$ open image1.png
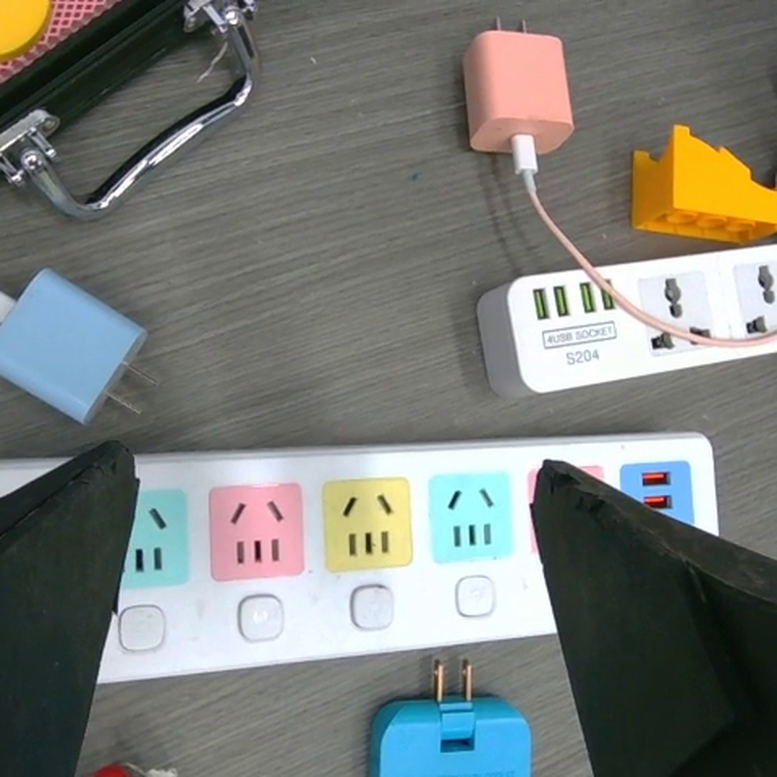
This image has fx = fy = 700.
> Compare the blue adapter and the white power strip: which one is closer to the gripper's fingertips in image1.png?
the white power strip
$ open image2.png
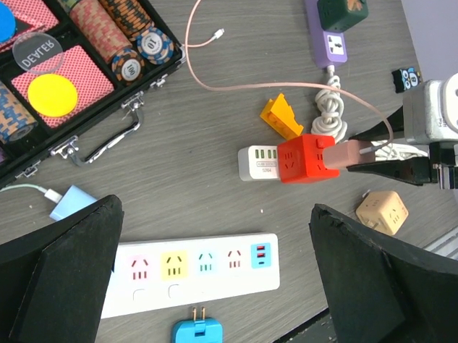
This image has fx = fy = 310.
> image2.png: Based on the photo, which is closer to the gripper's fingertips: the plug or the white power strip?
the white power strip
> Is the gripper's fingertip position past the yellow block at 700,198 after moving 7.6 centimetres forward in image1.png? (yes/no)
no
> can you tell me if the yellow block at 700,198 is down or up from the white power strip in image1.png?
up
